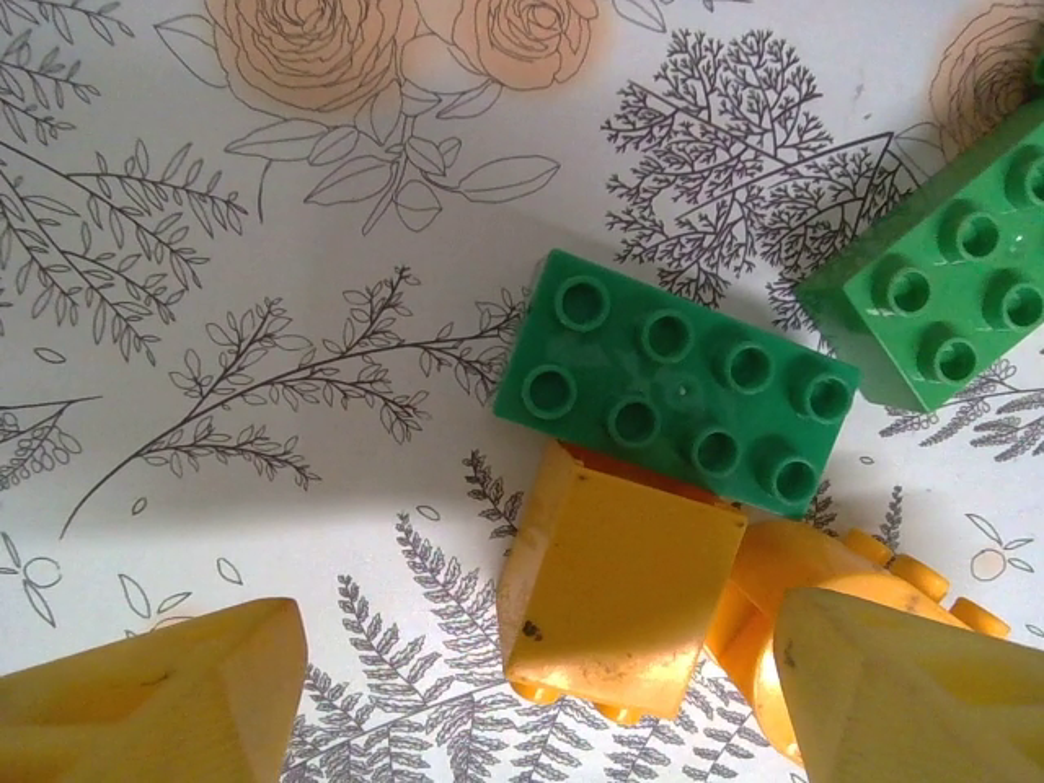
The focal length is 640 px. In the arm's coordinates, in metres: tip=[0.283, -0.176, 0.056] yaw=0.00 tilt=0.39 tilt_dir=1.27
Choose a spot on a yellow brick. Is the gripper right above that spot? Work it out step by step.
Yellow brick: at (617, 566)
Spot straight below the gripper: (530, 596)
Offset right in the picture: about 0.014 m
Offset up in the picture: about 0.005 m
Picture right, in the arm's axes = (cos(yaw), sin(yaw)) = (cos(0.00), sin(0.00)) = (1.000, 0.000)
Picture up, in the arm's axes = (-sin(yaw), cos(yaw)) = (0.000, 1.000)
Move = offset right * picture right + offset up * picture up = 0.014 * (1.000, 0.000) + 0.005 * (0.000, 1.000) = (0.014, 0.005) m
Target = tip + move = (0.283, -0.176) + (0.014, 0.005) = (0.297, -0.171) m
Distance to move = sqrt(0.014^2 + 0.005^2) = 0.015 m
Lined up (within 0.02 m)? 0.015 < 0.02, so yes
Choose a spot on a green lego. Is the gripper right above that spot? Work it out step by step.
Green lego: at (632, 374)
Spot straight below the gripper: (530, 596)
Offset right in the picture: about 0.019 m
Offset up in the picture: about 0.036 m
Picture right, in the arm's axes = (cos(yaw), sin(yaw)) = (cos(0.00), sin(0.00)) = (1.000, 0.000)
Picture up, in the arm's axes = (-sin(yaw), cos(yaw)) = (0.000, 1.000)
Move = offset right * picture right + offset up * picture up = 0.019 * (1.000, 0.000) + 0.036 * (0.000, 1.000) = (0.019, 0.036) m
Target = tip + move = (0.283, -0.176) + (0.019, 0.036) = (0.302, -0.140) m
Distance to move = sqrt(0.019^2 + 0.036^2) = 0.041 m
Lined up (within 0.02 m)? 0.041 >= 0.02, so no
